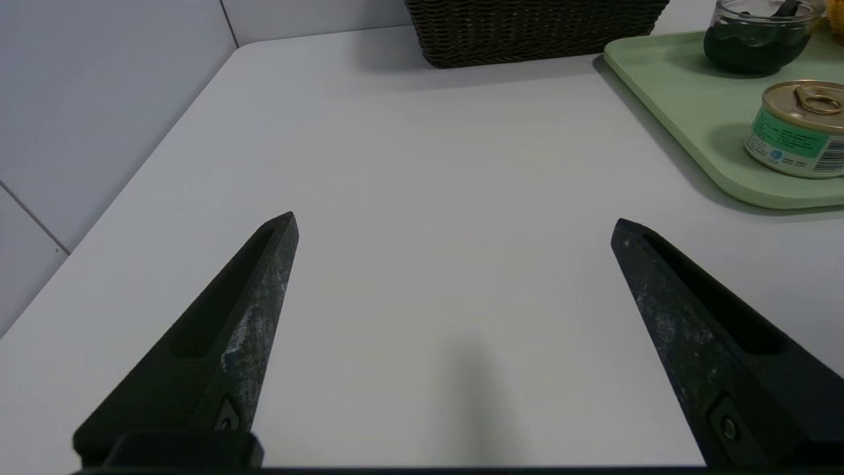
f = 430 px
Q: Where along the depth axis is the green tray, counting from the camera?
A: 12.8 in
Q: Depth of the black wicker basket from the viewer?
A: 16.2 in
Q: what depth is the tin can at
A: 9.9 in
